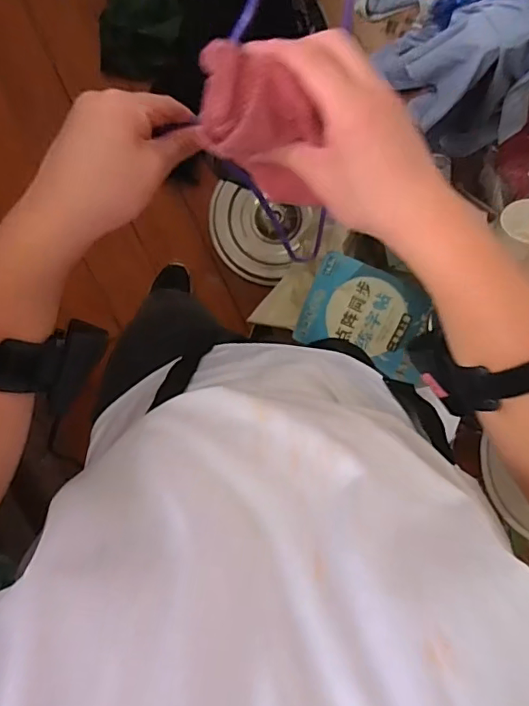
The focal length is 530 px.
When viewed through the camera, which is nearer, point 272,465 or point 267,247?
point 272,465

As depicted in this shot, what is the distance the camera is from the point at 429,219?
13.60 inches

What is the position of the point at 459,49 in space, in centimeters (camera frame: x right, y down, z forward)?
(26.7, -41.5, 70.0)

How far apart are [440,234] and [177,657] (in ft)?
0.926

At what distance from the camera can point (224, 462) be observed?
321 mm

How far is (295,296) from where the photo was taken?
1.207 metres

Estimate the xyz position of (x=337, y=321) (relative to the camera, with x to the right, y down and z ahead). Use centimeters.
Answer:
(15.2, -6.7, 109.7)

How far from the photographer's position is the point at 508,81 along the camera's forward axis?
0.788m

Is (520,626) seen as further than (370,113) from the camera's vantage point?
No

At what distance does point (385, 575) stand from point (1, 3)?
172.5 centimetres

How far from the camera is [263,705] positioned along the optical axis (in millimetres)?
195

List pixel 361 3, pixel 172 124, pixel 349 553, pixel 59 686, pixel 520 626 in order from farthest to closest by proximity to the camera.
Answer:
pixel 361 3
pixel 172 124
pixel 349 553
pixel 520 626
pixel 59 686

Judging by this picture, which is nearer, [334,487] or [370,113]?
[334,487]

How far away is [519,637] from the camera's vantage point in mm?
218

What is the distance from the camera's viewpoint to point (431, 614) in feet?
0.729

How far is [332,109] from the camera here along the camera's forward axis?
1.084 feet

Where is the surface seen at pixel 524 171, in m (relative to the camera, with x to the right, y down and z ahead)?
(0.683, -0.478, 1.360)

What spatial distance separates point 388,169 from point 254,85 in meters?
0.100

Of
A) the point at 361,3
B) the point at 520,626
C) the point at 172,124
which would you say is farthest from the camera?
the point at 361,3

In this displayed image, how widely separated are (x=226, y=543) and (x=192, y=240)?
4.354ft

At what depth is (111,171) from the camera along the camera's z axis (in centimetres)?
34.8

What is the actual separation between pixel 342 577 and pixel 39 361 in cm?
24.4

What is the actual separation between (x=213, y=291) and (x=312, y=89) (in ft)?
4.034
